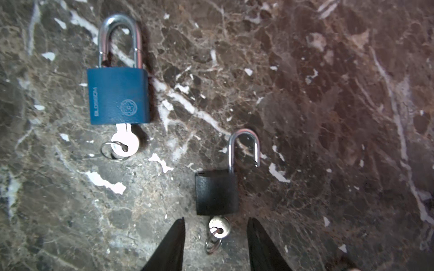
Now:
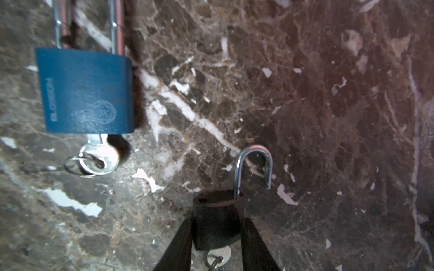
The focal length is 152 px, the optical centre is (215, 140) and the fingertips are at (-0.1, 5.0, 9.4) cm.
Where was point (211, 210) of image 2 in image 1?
[207, 182]
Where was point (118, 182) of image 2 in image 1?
[138, 165]
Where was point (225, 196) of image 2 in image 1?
[220, 172]
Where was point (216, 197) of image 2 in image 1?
[212, 173]
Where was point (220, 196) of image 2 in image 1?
[216, 172]
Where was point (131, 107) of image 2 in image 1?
[147, 105]
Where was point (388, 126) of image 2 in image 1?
[364, 107]
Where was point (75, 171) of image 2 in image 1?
[107, 156]
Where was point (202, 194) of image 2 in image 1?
[204, 173]
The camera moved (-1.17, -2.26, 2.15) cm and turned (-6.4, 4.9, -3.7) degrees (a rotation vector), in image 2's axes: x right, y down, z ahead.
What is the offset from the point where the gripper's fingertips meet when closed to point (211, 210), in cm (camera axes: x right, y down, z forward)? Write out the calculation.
Same point in image 1: (207, 182)
Lens distortion: small
Without the rotation = (207, 182) rotated by (6.4, -4.9, 3.7) degrees = (192, 163)
Disparity in y = 163 - 210 = -47 px
Pixels from centre = 163 - 140 = 23 px
Depth = (focal length * move down - pixels from centre * move ahead) / disparity = (152 * (-2.26) - 23 * 2.15) / (-47) = (-343.52 - 49.45) / (-47) = -392.97 / (-47) = 8.4 cm
Right of the camera: about -0.2 cm
Down from the camera: about 3.6 cm
Offset = (right, down, depth) - fingertips = (-0.2, 3.6, 8.4) - (-0.1, 5.0, 9.4) = (-0.1, -1.4, -1.0) cm
Would closing now pinch that exact spot? maybe
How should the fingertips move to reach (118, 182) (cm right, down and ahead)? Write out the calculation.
Same point in image 1: (138, 165)
Lens distortion: small
Without the rotation = (138, 165) rotated by (6.4, -4.9, 3.7) degrees = (121, 143)
Disparity in y = 143 - 182 = -39 px
Pixels from centre = 143 - 140 = 3 px
Depth = (focal length * move down - pixels from centre * move ahead) / disparity = (152 * (-2.26) - 3 * 2.15) / (-39) = (-343.52 - 6.45) / (-39) = -349.97 / (-39) = 9.0 cm
Right of the camera: about -5.7 cm
Down from the camera: about 2.3 cm
Offset = (right, down, depth) - fingertips = (-5.7, 2.3, 9.0) - (-0.1, 5.0, 9.4) = (-5.6, -2.7, -0.4) cm
Would closing now pinch that exact spot? no
